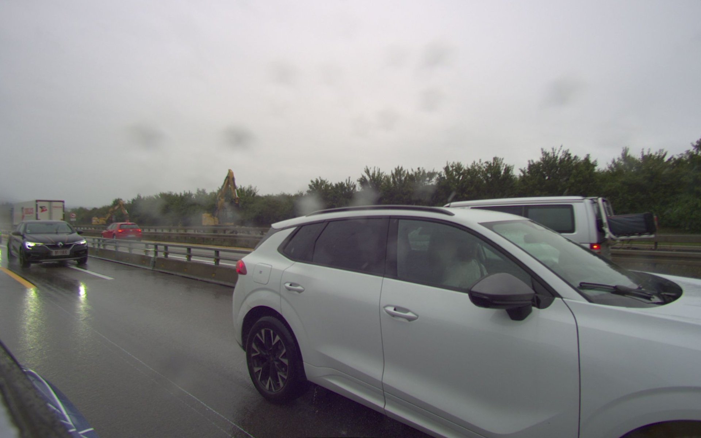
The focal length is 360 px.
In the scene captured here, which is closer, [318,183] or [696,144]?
[696,144]

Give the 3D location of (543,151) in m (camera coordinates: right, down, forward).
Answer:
(19.28, -6.30, 35.43)

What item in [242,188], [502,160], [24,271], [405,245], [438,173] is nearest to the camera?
[405,245]

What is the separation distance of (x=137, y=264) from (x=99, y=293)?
4.66 m

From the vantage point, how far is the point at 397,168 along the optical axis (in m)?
46.6

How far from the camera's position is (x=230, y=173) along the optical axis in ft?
153

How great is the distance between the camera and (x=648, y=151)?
29.7 metres

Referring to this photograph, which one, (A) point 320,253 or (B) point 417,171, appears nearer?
(A) point 320,253

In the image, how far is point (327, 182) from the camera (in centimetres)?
5476

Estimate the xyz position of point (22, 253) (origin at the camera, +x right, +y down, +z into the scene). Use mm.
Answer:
(-10795, 1167, 12176)

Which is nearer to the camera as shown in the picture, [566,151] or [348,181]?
[566,151]

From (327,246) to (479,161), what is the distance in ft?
128

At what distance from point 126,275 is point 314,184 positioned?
44.1m

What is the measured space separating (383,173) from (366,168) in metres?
2.54

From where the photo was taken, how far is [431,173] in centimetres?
4300

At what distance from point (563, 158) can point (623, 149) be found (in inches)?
178

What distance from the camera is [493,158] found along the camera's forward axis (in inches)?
1486

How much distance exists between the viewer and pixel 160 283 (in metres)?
11.0

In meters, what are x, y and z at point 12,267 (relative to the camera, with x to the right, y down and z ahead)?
(-11.37, 1.65, 12.47)

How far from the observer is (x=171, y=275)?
10.5m

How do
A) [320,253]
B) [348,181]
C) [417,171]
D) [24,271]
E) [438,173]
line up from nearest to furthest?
[320,253] < [24,271] < [438,173] < [417,171] < [348,181]

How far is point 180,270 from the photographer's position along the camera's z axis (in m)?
10.1

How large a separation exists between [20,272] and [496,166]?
3756cm
